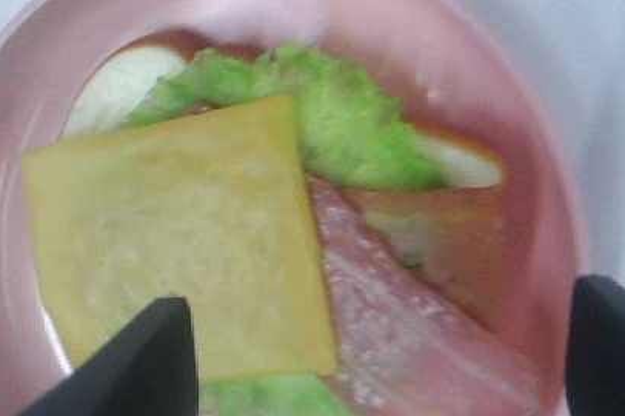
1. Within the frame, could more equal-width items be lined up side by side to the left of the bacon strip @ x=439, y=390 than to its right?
yes
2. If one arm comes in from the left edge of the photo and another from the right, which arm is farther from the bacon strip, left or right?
left
